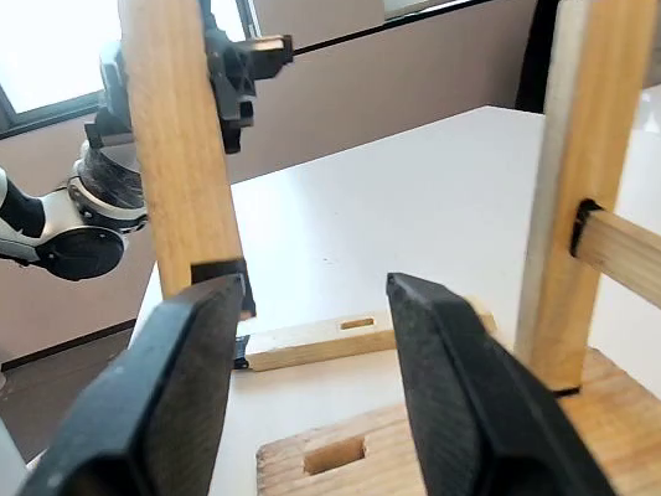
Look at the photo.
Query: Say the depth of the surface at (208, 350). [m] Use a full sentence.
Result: The camera is separated from the surface at (208, 350) by 0.078 m.
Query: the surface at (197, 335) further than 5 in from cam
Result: no
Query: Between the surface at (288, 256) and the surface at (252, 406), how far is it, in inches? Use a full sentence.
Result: In the real scene, the surface at (252, 406) and the surface at (288, 256) are separated by 9.3 in, point to point.
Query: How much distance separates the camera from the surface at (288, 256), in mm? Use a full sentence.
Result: The distance between the lens and the surface at (288, 256) is 502 mm.
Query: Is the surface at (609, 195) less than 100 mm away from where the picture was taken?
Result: no
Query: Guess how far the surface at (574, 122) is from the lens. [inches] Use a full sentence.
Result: In this image, the depth of the surface at (574, 122) is roughly 6.5 in.
